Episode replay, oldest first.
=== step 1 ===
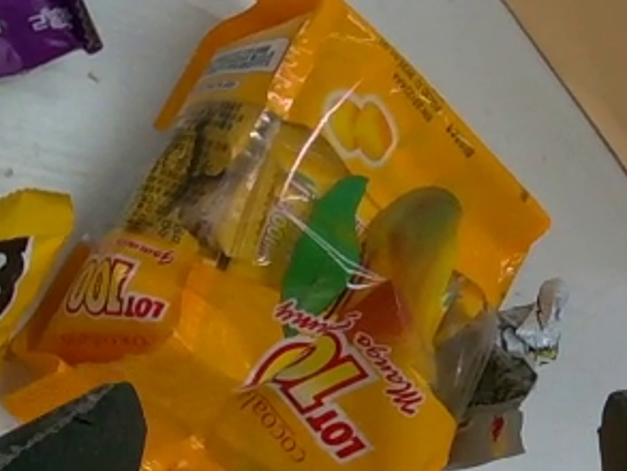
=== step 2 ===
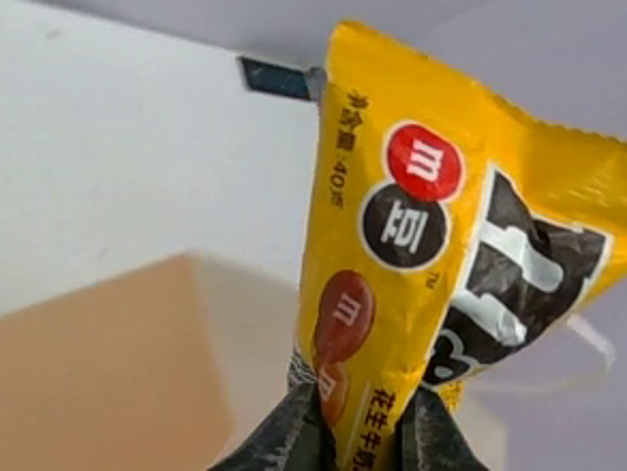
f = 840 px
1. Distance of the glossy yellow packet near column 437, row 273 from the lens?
Approximately 4.6 in.
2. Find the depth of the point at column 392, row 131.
Approximately 4.6 in.
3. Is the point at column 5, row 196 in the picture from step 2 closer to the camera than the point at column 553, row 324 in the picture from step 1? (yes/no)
No.
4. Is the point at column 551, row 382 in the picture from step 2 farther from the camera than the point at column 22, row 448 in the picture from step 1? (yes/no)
Yes.
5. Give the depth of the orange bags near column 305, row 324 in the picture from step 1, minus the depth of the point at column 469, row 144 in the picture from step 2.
5.0 in.
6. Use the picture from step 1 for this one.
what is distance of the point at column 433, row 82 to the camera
Approximately 14.6 in.
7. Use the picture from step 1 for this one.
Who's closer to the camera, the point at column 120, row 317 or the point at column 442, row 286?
The point at column 120, row 317.
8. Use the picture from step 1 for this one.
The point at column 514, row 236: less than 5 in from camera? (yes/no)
No.
